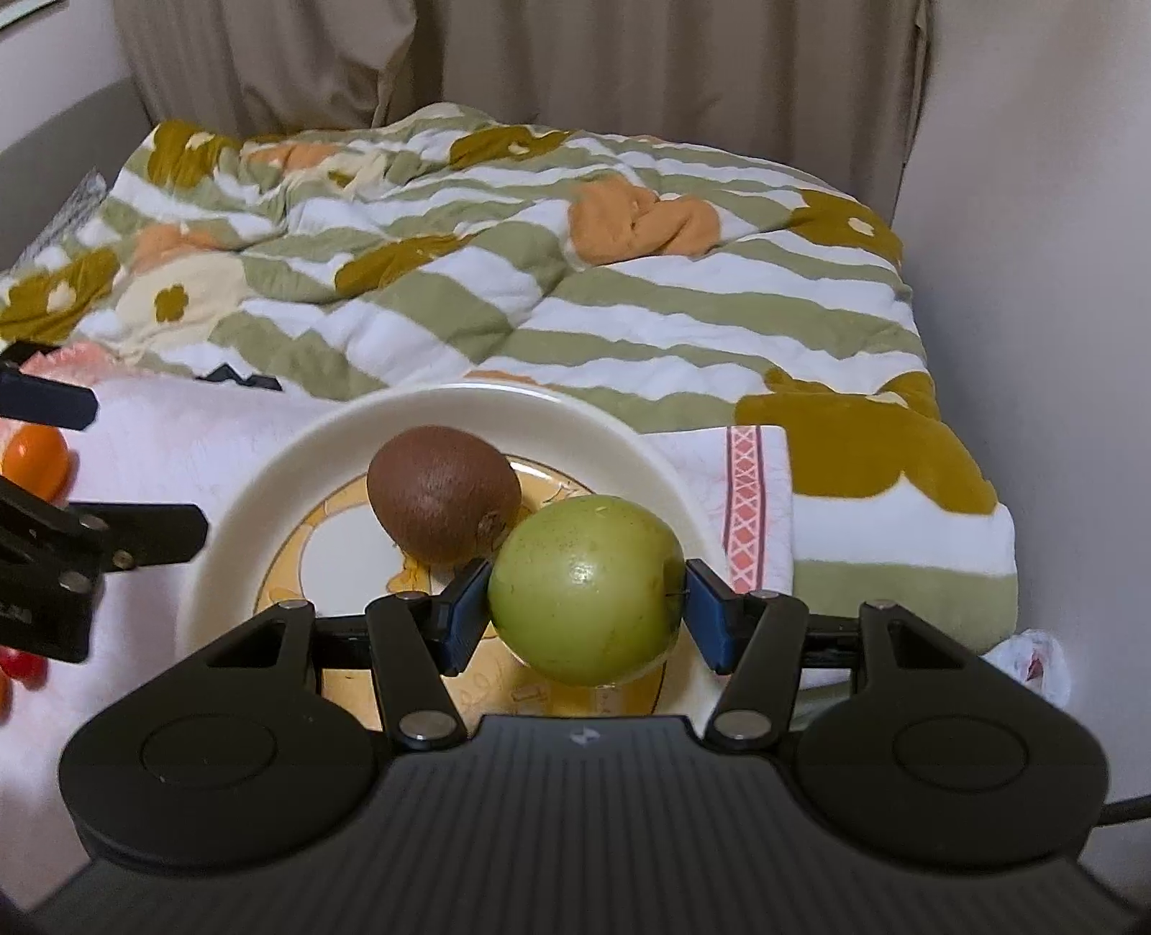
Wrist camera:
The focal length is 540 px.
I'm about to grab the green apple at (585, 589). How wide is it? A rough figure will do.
5 cm
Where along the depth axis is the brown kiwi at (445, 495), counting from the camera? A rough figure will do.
18 cm
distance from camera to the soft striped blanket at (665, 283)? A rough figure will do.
65 cm
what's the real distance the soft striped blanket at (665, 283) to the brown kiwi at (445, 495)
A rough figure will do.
54 cm
